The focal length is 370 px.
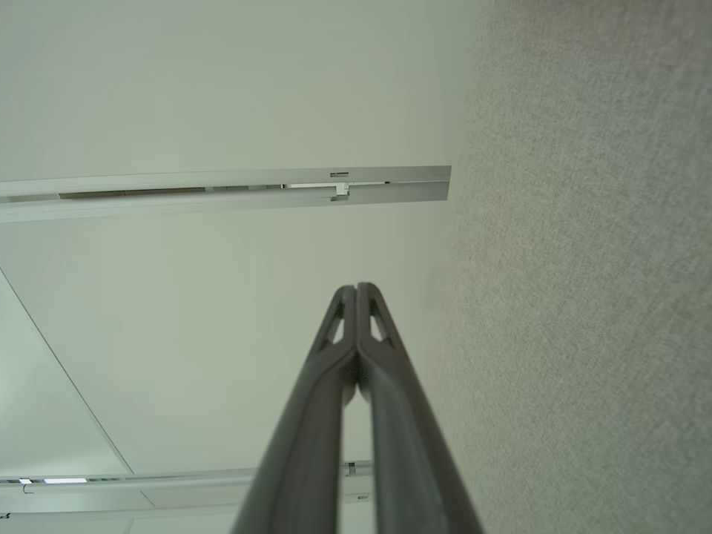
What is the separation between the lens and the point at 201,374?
3.260ft

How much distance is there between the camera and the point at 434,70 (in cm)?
62.1

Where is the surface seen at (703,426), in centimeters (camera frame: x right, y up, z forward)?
(12.7, -5.9, 13.2)

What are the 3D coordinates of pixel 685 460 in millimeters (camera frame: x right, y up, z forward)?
(128, -75, 139)

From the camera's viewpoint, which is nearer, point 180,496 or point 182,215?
point 182,215

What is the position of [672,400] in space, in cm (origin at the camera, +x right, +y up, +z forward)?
(12.5, -5.3, 14.4)

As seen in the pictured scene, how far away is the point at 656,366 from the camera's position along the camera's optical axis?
15.1 cm

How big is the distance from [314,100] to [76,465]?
4.693ft

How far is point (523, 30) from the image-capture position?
23.9 centimetres

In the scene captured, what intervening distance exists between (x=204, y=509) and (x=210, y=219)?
1.290 metres

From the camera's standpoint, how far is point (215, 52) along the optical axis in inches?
23.00

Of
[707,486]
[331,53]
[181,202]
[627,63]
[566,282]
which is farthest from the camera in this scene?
[181,202]

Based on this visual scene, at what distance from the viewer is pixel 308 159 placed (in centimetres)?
69.0

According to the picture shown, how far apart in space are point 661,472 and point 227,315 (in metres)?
0.861

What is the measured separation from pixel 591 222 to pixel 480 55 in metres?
0.213

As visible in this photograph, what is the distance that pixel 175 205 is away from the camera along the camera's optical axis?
2.350 ft

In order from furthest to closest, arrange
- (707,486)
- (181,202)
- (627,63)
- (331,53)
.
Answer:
(181,202), (331,53), (627,63), (707,486)

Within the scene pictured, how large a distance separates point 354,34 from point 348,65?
0.152 ft

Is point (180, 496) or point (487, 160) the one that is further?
point (180, 496)

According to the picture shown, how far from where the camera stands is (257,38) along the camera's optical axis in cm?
57.5

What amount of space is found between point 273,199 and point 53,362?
76.8 centimetres

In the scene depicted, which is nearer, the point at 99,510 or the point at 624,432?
the point at 624,432

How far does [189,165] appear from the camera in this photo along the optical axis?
68.4 cm
